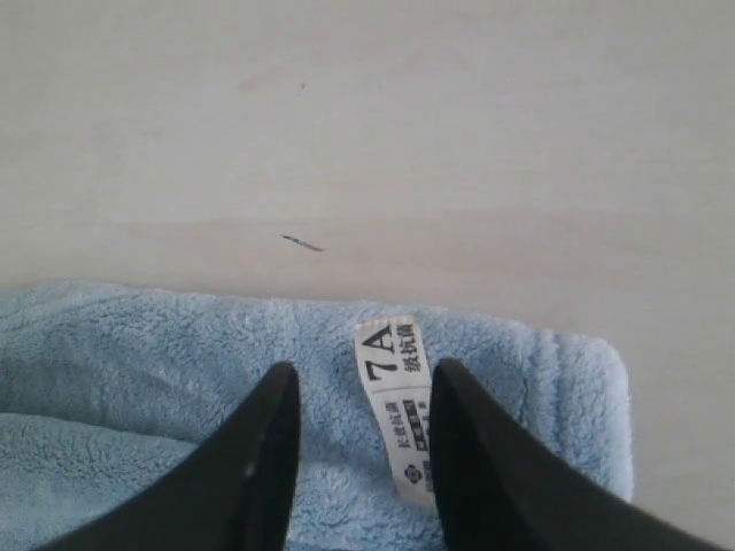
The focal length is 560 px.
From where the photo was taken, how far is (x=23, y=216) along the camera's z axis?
259 millimetres

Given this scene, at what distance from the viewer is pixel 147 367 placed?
20.7cm

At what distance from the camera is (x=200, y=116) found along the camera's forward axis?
0.232 metres

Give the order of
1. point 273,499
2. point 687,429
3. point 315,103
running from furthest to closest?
point 315,103, point 687,429, point 273,499

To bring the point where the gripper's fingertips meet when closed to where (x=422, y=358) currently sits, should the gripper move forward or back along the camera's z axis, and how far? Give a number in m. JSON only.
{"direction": "forward", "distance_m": 0.043}

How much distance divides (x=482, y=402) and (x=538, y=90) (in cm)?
12.3

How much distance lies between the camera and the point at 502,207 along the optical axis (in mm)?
184

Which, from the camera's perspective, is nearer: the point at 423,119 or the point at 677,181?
the point at 677,181

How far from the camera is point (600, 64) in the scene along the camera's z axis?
0.180 meters

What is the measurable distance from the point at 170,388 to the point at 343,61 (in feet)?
0.450

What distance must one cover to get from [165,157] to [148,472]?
12.2 cm

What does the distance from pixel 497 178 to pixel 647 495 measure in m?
0.102

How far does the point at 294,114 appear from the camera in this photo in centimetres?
21.7

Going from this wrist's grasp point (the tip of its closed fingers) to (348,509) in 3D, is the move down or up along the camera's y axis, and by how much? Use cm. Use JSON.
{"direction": "down", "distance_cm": 4.8}

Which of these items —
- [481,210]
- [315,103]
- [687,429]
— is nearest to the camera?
[687,429]

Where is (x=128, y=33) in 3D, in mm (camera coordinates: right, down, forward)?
(-105, -96, 252)

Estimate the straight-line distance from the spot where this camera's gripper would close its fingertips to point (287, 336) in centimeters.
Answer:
6.5

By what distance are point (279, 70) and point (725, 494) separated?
20.0 centimetres

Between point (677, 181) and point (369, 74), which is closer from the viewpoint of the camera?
point (677, 181)

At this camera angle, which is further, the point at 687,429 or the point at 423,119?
the point at 423,119

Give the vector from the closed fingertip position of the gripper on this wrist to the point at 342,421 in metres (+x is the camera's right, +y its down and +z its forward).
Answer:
(-0.007, 0.022, 0.059)

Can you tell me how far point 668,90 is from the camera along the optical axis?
172mm

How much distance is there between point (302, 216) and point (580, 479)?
5.92 inches

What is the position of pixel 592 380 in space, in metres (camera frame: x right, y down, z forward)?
(0.057, 0.033, 0.144)

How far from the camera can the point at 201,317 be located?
0.637 ft

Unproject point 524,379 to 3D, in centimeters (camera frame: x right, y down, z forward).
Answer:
(4.2, 3.4, 14.9)

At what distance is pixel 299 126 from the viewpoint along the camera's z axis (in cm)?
21.5
